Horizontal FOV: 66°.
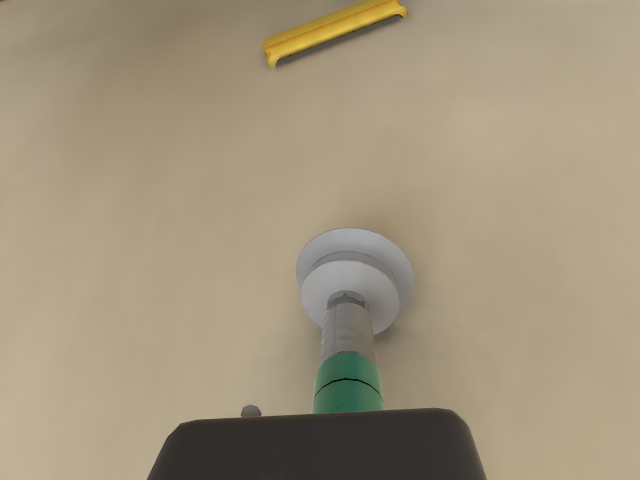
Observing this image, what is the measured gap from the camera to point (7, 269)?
298 millimetres

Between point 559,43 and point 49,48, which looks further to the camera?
point 49,48

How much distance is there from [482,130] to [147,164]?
0.727 feet

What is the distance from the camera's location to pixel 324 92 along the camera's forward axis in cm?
34.5

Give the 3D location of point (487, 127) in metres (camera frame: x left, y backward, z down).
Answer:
(-0.090, -0.266, -0.061)

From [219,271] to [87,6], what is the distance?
27.80 inches

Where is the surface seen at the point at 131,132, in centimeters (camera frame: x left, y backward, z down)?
(14.8, -38.8, -8.5)

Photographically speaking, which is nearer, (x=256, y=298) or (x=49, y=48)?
(x=256, y=298)

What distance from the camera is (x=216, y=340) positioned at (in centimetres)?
21.3

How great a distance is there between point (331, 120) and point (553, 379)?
20.9 cm

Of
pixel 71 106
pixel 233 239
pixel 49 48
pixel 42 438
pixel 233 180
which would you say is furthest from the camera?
pixel 49 48

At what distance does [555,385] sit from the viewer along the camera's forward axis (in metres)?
0.160

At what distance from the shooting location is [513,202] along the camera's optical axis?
22.2 cm

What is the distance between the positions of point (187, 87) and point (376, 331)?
1.051ft

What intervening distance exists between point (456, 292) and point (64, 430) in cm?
16.9

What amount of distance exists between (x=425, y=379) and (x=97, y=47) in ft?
1.898

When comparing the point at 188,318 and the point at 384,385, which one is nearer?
the point at 384,385

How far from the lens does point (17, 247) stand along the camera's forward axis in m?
0.313

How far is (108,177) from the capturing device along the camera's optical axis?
345mm

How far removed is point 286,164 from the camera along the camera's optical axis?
0.966 ft

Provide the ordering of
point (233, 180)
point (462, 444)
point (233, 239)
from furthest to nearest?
point (233, 180)
point (233, 239)
point (462, 444)

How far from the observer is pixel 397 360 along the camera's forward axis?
7.15 inches

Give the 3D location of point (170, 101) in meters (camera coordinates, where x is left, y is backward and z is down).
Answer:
(0.124, -0.409, -0.115)
